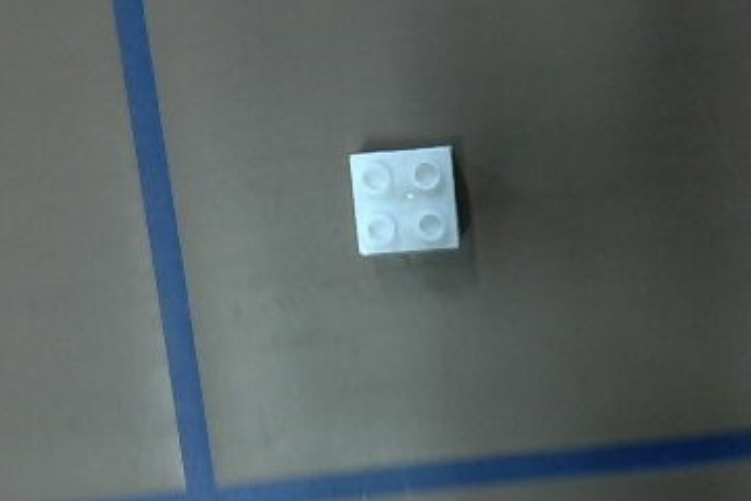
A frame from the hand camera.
Operator: How broad is the white block at (403, 195) in m?
Robot: Roughly 0.031 meters.
